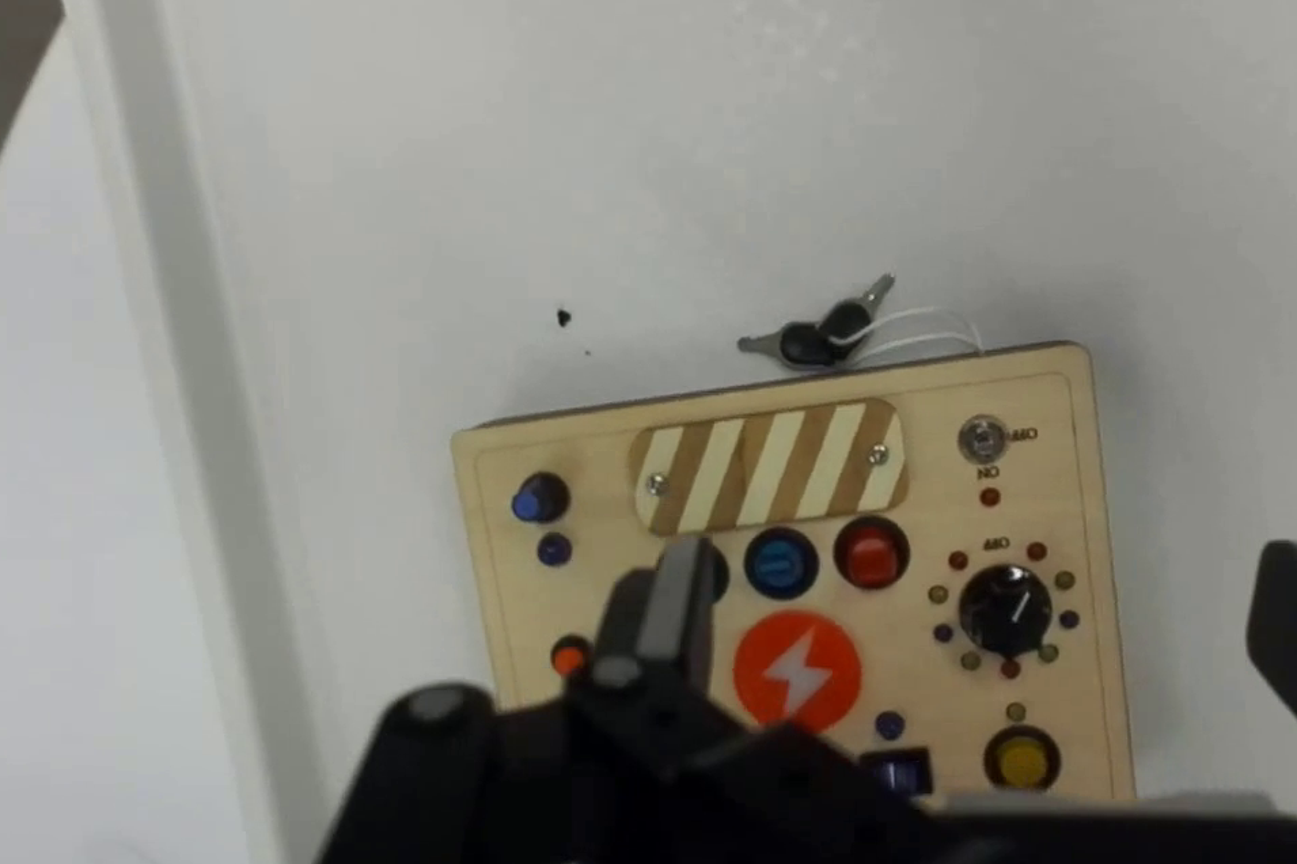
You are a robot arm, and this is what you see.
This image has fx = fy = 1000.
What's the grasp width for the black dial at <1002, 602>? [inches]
1.0 in
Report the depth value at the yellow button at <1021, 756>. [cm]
29.7 cm
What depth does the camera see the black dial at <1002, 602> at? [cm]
28.0 cm
